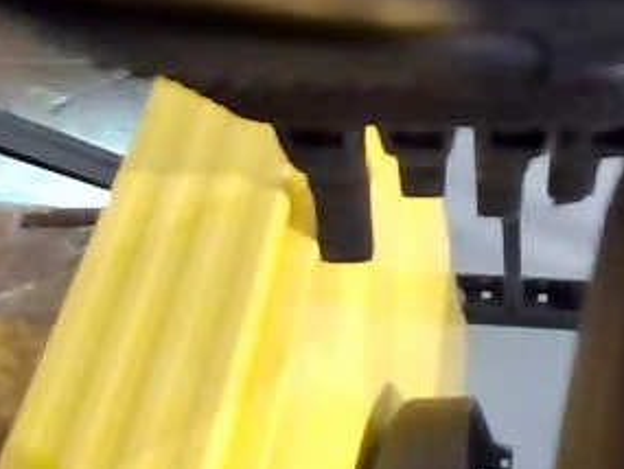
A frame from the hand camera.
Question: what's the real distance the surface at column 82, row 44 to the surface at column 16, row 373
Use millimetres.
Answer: Around 346 millimetres, point to point.

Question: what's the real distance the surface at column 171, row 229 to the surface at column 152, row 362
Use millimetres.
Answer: Around 29 millimetres, point to point.

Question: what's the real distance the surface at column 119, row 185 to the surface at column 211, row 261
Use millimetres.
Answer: Around 29 millimetres, point to point.

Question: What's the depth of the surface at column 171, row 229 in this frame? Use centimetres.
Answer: 15.3 centimetres.

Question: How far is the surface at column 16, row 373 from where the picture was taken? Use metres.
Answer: The camera is 0.370 metres from the surface at column 16, row 373.

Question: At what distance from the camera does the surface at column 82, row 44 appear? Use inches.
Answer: About 2.3 inches.

